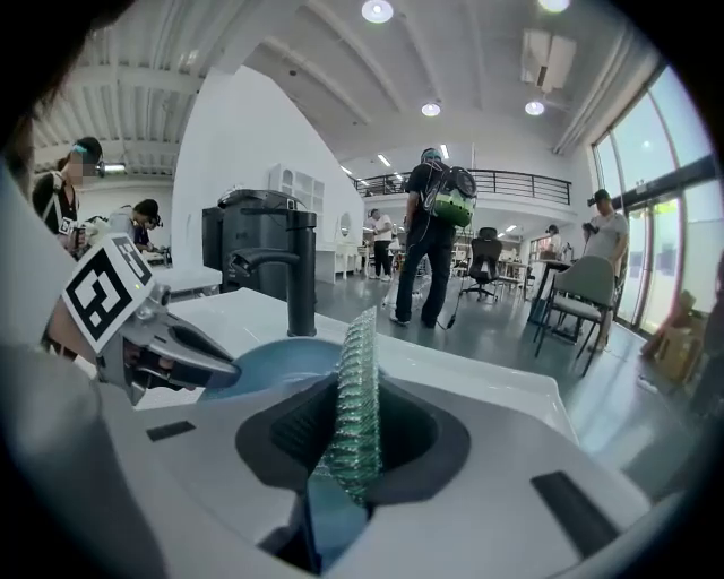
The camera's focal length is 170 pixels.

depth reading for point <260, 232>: 3.6 feet
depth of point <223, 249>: 3.9 feet
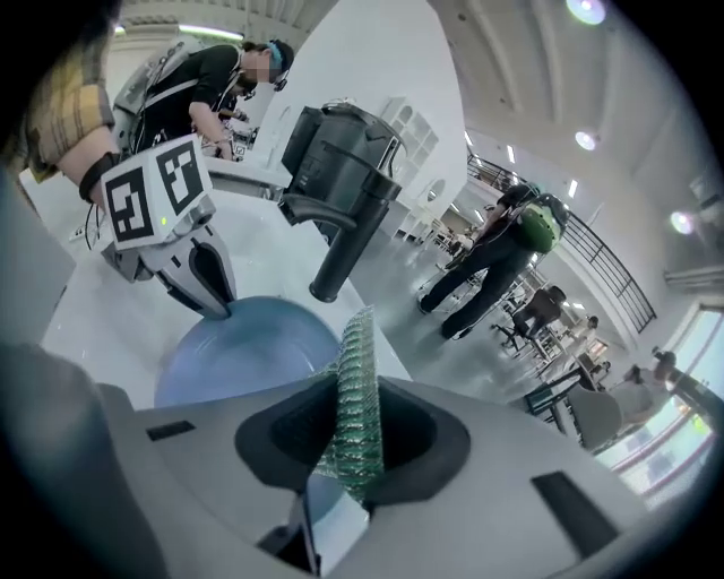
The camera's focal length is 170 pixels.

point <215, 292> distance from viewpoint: 0.5 feet
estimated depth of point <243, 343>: 0.6 feet
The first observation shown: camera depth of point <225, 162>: 5.2 feet
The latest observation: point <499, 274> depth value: 3.3 feet
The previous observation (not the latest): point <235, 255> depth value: 0.5 feet
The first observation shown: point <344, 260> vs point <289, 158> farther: point <344, 260>
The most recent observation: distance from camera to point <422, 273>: 7.8 feet
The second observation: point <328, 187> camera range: 3.6 feet
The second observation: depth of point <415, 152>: 7.1 feet
